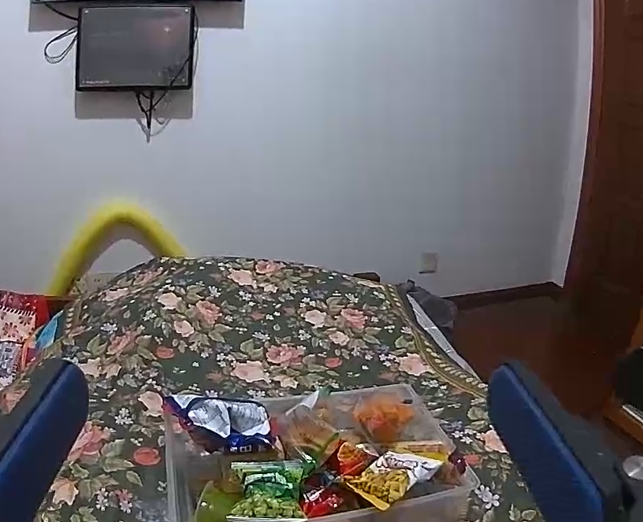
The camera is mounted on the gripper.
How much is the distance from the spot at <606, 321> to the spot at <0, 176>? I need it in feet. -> 8.7 feet
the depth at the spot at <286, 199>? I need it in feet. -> 5.9 feet
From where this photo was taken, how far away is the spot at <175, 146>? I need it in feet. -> 5.2 feet
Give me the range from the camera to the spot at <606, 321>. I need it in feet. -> 6.8 feet
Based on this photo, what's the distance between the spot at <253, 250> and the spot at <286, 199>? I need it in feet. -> 0.8 feet
